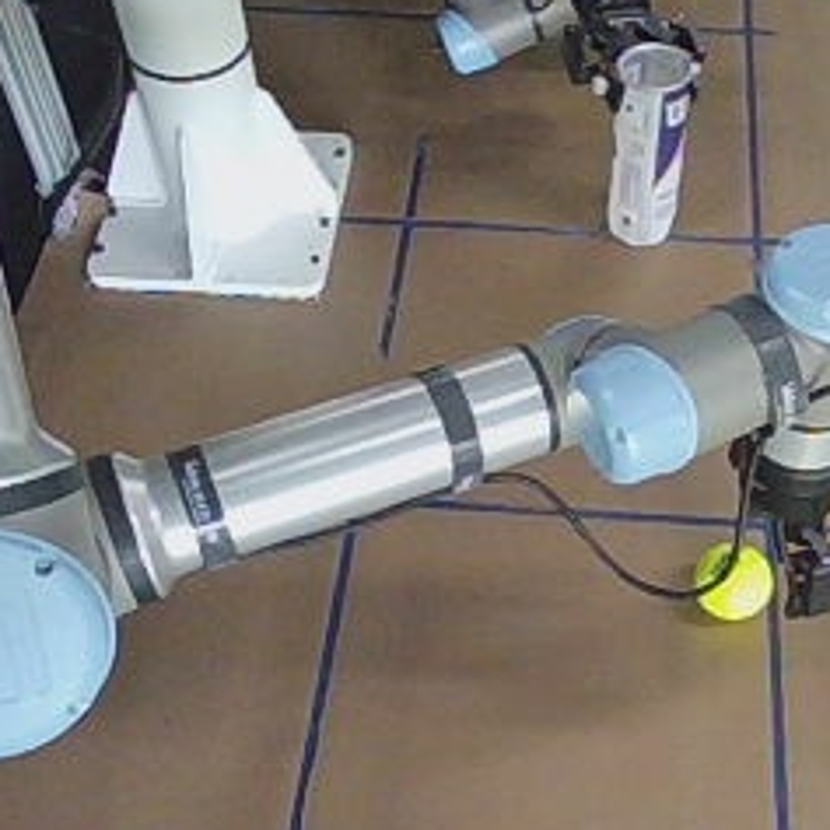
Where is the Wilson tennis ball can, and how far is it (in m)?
(656, 78), 1.345 m
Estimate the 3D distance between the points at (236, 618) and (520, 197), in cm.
62.9
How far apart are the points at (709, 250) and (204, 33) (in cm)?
57.9
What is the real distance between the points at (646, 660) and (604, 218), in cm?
57.3
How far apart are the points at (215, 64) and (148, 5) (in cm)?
8.1
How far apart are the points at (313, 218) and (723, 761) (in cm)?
77.6
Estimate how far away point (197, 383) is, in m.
1.341
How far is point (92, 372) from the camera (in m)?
1.348
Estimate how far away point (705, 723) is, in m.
1.118
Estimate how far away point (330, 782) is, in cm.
108.5
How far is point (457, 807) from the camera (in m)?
1.069
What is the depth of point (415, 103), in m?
1.600
